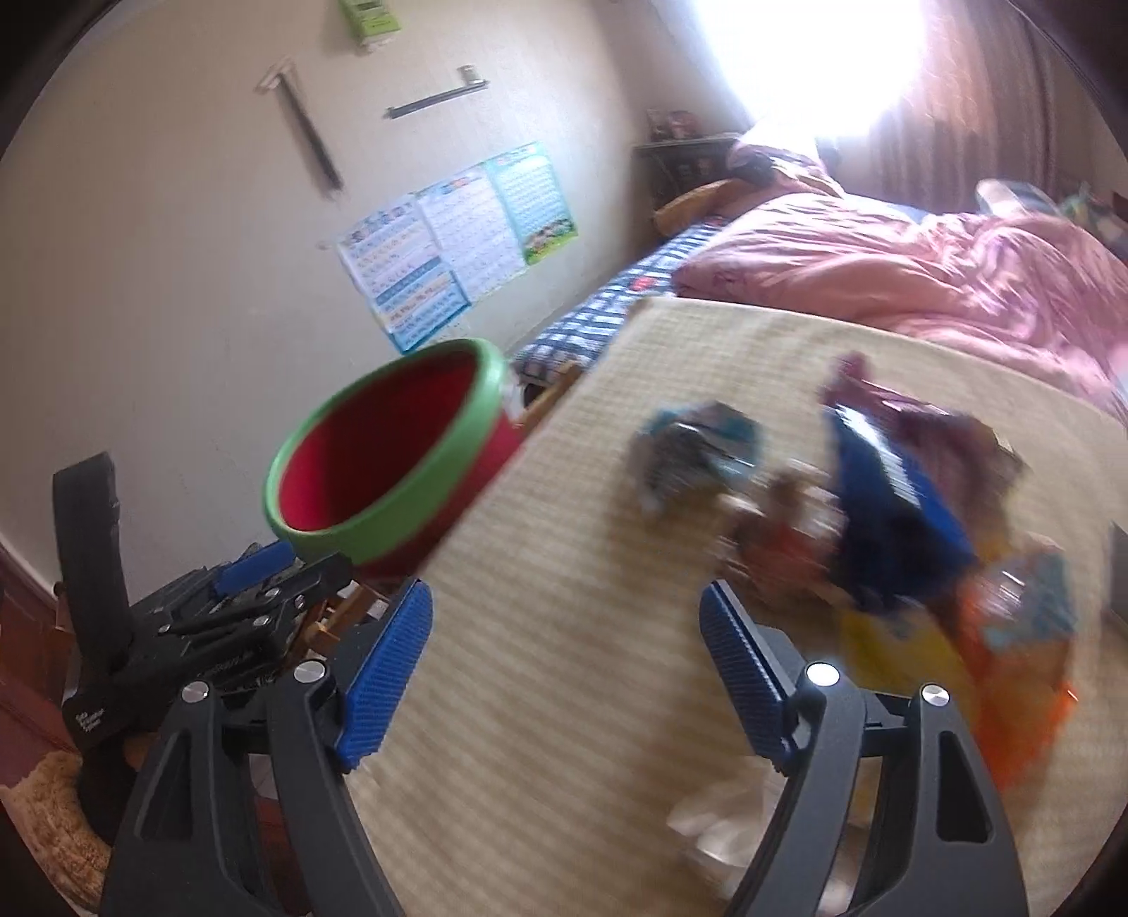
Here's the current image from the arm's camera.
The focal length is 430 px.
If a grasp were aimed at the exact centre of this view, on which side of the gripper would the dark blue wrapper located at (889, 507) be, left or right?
right
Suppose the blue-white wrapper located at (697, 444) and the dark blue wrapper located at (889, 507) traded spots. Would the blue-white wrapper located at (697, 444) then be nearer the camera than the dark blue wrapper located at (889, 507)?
yes
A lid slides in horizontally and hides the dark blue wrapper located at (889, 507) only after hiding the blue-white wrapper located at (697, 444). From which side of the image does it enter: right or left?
left
